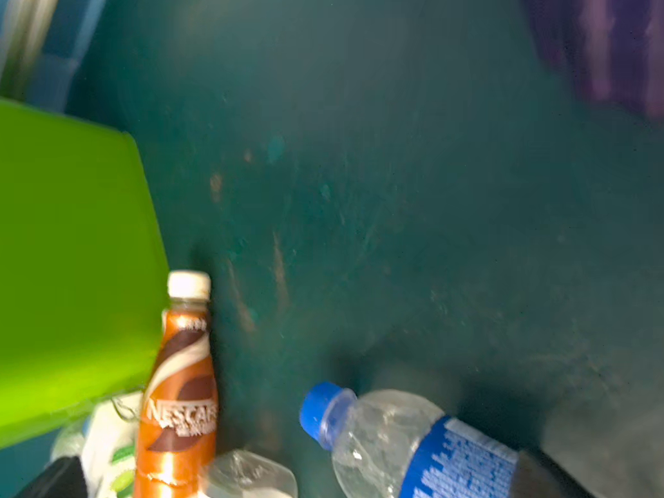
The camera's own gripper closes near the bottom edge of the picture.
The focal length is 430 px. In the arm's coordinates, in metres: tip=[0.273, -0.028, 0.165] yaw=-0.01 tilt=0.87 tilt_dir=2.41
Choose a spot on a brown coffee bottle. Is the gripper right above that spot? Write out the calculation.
Brown coffee bottle: at (176, 410)
Going straight down, the gripper lands at: (493, 356)
Offset right in the picture ~ -0.201 m
Offset up in the picture ~ -0.054 m
Picture right, in the arm's axes = (cos(yaw), sin(yaw)) = (cos(-0.01), sin(-0.01)) = (1.000, -0.010)
Picture up, in the arm's axes = (-sin(yaw), cos(yaw)) = (0.010, 1.000)
Move = offset right * picture right + offset up * picture up = -0.201 * (1.000, -0.010) + (-0.054) * (0.010, 1.000) = (-0.202, -0.052) m
Goal = tip + move = (0.273, -0.028) + (-0.202, -0.052) = (0.071, -0.080) m
Length of the move = sqrt((-0.202)**2 + (-0.052)**2) = 0.209 m
Lined up (within 0.02 m)? 0.209 >= 0.02, so no
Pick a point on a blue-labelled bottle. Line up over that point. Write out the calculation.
Blue-labelled bottle: at (447, 497)
Going straight down, the gripper lands at: (493, 356)
Offset right in the picture ~ -0.006 m
Offset up in the picture ~ -0.045 m
Picture right, in the arm's axes = (cos(yaw), sin(yaw)) = (cos(-0.01), sin(-0.01)) = (1.000, -0.010)
Picture up, in the arm's axes = (-sin(yaw), cos(yaw)) = (0.010, 1.000)
Move = offset right * picture right + offset up * picture up = -0.006 * (1.000, -0.010) + (-0.045) * (0.010, 1.000) = (-0.006, -0.045) m
Goal = tip + move = (0.273, -0.028) + (-0.006, -0.045) = (0.267, -0.073) m
Length of the move = sqrt((-0.006)**2 + (-0.045)**2) = 0.045 m
Lined up already (within 0.02 m)? 0.045 >= 0.02, so no
